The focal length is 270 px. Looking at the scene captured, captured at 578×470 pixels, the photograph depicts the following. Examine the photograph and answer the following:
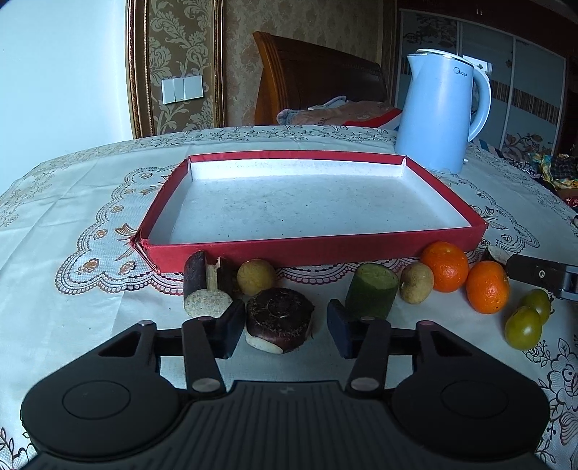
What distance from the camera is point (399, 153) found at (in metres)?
0.49

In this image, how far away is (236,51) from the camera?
0.98m

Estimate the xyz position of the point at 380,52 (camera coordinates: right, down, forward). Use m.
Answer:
(0.972, -1.934, 2.174)

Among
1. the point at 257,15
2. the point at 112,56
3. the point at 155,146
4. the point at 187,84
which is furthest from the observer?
the point at 257,15

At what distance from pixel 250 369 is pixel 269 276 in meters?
0.06

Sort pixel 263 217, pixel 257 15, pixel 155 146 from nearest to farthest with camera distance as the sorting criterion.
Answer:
pixel 263 217 < pixel 155 146 < pixel 257 15

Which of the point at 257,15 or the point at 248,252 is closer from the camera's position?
the point at 248,252

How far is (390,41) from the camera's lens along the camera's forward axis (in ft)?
7.40

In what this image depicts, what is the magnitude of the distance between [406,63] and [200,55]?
3250 mm

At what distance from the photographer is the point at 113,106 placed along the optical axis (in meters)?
0.66

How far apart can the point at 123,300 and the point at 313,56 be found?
160.3cm

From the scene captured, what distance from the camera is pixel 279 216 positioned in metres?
0.28

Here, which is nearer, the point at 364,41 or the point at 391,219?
the point at 391,219

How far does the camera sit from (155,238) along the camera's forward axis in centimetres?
21.1

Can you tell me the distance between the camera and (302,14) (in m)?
1.18

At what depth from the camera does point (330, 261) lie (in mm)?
215

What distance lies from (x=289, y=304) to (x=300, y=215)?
0.475ft

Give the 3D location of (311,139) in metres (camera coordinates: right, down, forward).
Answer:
(0.052, -0.203, 0.520)

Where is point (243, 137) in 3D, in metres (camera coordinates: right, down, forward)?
(-0.088, -0.212, 0.527)

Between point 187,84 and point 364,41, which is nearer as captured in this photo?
point 187,84

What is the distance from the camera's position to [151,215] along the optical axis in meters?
0.21

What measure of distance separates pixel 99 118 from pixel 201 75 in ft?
1.36

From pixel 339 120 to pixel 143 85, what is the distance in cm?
82.6
